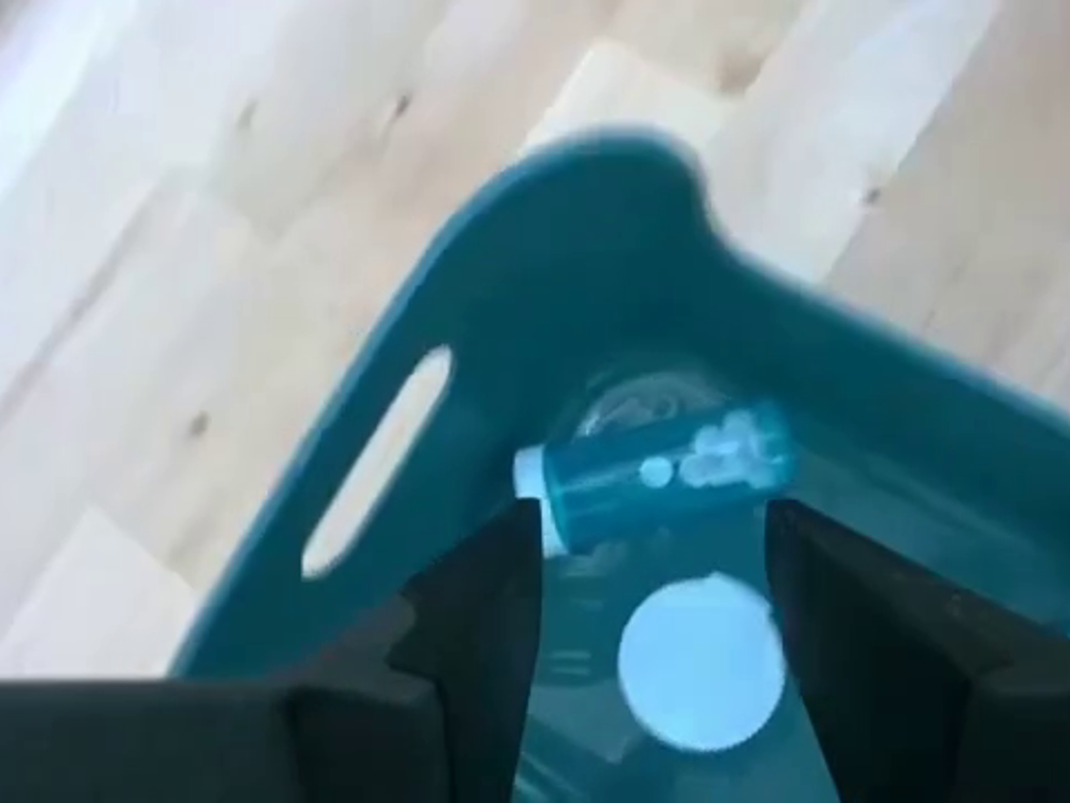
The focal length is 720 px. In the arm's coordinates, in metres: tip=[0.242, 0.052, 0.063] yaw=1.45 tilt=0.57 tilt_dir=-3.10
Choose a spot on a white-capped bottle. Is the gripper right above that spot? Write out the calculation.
White-capped bottle: pixel (703, 661)
Going straight down, the gripper lands at: (664, 544)
Gap right in the image ≈ 0.007 m
Gap up in the image ≈ -0.020 m
Image right, in the arm's axes = (cos(yaw), sin(yaw)) = (cos(1.45), sin(1.45)) = (0.121, 0.993)
Image up, in the arm's axes = (-sin(yaw), cos(yaw)) = (-0.993, 0.121)
Move = gap right · image right + gap up · image up = 0.007 · (0.121, 0.993) + (-0.020) · (-0.993, 0.121) = (0.021, 0.005) m
New position = tip + move = (0.242, 0.052) + (0.021, 0.005) = (0.263, 0.057) m
Distance to move = √(0.021² + 0.005²) = 0.022 m
Lined up (within 0.02 m)? 0.022 ≥ 0.02, so no
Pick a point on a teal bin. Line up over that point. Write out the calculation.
Teal bin: pixel (540, 235)
Going straight down, the gripper lands at: (664, 544)
Gap right in the image ≈ -0.019 m
Gap up in the image ≈ 0.052 m
Image right, in the arm's axes = (cos(yaw), sin(yaw)) = (cos(1.45), sin(1.45)) = (0.121, 0.993)
Image up, in the arm's axes = (-sin(yaw), cos(yaw)) = (-0.993, 0.121)
Move = gap right · image right + gap up · image up = -0.019 · (0.121, 0.993) + 0.052 · (-0.993, 0.121) = (-0.054, -0.013) m
New position = tip + move = (0.242, 0.052) + (-0.054, -0.013) = (0.188, 0.039) m
Distance to move = √((-0.054)² + (-0.013)²) = 0.056 m
Lined up before moving (within 0.02 m)? 0.056 ≥ 0.02, so no
